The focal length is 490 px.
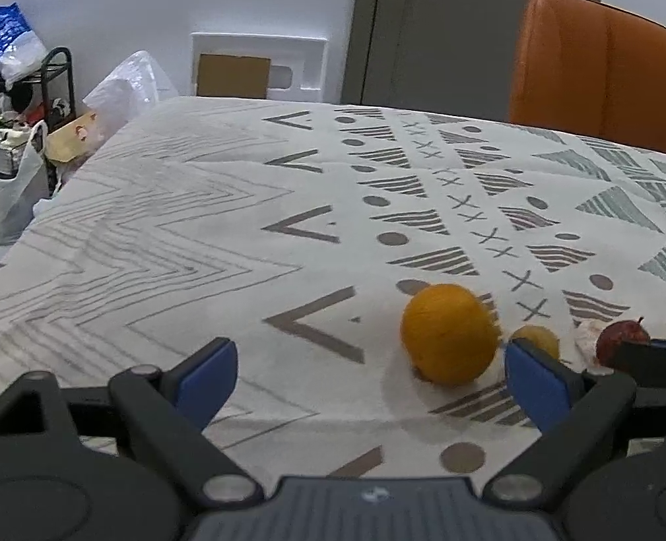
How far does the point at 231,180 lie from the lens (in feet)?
1.039

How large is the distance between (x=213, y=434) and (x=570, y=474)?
0.136 metres

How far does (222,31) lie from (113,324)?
1.492 metres

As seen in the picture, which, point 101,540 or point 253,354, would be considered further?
point 253,354

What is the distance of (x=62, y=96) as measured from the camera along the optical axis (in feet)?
4.835

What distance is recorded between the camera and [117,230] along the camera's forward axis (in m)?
0.258

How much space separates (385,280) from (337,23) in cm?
143.8

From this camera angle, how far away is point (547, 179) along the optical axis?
1.200 feet

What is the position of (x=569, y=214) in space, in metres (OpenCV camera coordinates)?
(0.172, -0.039, 0.327)

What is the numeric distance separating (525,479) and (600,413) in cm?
2.6

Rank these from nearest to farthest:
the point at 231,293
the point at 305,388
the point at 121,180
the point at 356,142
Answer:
the point at 305,388, the point at 231,293, the point at 121,180, the point at 356,142

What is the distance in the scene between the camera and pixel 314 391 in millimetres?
192

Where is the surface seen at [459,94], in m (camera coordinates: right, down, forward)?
(0.436, -0.613, 1.594)

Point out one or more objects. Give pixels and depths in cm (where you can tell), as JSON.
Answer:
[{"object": "small yellow fruit", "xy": [538, 339]}, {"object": "patterned table", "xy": [148, 217], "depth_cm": 27.2}, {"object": "large orange", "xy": [449, 334], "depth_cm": 18.5}, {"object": "red apple", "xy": [620, 339], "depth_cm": 16.9}]

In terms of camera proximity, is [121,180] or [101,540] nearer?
[101,540]

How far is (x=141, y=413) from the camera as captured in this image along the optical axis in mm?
81

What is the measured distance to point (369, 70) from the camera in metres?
1.538

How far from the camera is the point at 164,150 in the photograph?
34.5 centimetres
